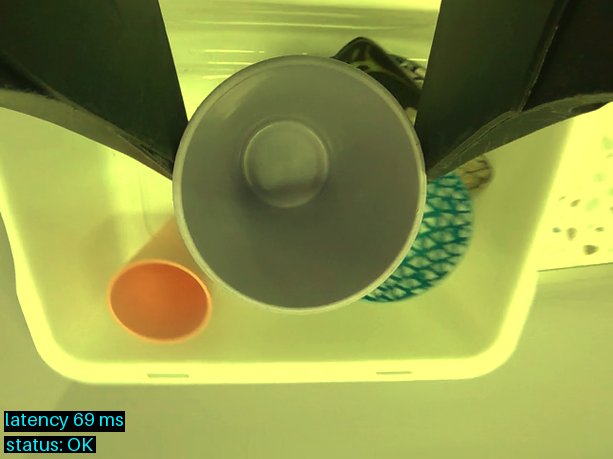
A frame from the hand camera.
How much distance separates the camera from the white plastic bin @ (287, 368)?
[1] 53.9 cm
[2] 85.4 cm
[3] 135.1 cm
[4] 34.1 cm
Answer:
4
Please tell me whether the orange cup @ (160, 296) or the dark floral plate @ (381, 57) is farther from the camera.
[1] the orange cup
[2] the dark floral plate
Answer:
1
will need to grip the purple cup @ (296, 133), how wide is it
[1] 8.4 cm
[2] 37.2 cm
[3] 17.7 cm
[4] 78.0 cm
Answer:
1
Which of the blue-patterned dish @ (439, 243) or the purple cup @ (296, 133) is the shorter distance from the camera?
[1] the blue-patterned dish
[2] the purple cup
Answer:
2
